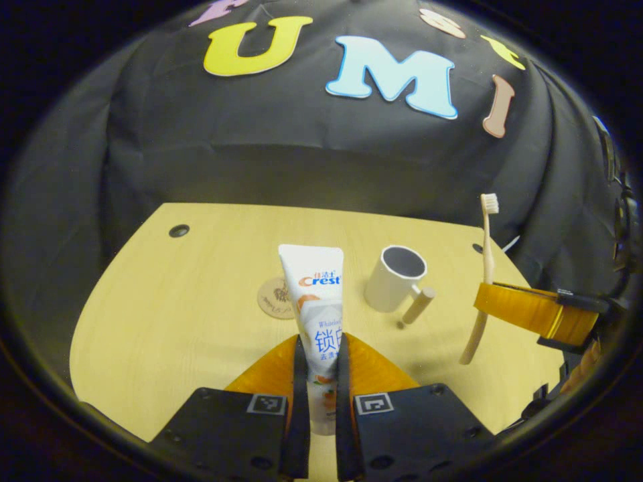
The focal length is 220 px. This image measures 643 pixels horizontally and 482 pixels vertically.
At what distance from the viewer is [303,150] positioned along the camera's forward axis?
0.584 meters

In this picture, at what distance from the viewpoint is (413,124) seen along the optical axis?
1.731 feet

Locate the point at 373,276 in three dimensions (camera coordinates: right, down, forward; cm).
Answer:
(8.9, 6.9, 35.4)

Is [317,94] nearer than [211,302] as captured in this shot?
No

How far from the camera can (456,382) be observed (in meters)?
0.230

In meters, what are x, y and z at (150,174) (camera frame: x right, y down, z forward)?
(-0.640, -0.290, 0.580)

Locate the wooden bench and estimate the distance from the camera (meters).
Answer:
(174, 320), 0.282 meters

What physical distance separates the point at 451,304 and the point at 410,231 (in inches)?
12.35

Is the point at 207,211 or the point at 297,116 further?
the point at 207,211

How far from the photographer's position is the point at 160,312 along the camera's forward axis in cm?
28.6

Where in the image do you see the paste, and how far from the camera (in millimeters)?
(315, 294), 106 millimeters

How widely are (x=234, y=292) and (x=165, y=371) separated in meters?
0.218

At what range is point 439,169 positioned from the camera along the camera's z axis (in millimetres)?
605

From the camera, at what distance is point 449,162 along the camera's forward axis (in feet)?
1.906

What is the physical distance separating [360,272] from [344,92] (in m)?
0.564

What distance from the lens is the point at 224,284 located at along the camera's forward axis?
1.280 feet

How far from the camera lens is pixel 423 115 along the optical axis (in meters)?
0.501

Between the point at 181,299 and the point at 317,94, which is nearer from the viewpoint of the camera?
the point at 181,299

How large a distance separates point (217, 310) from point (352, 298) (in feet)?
0.824
